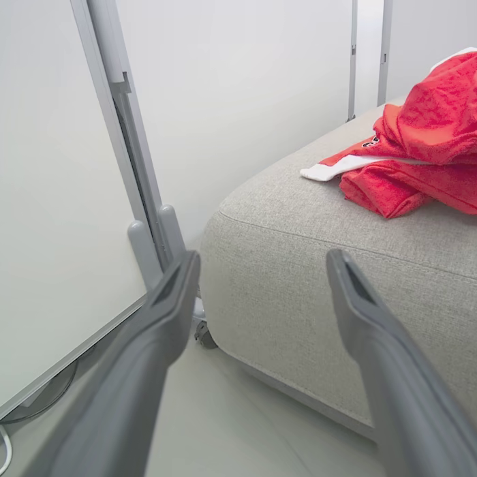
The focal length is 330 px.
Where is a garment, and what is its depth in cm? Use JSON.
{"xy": [467, 148], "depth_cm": 25.8}
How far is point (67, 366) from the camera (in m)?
0.646
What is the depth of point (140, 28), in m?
0.571
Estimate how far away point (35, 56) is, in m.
0.450
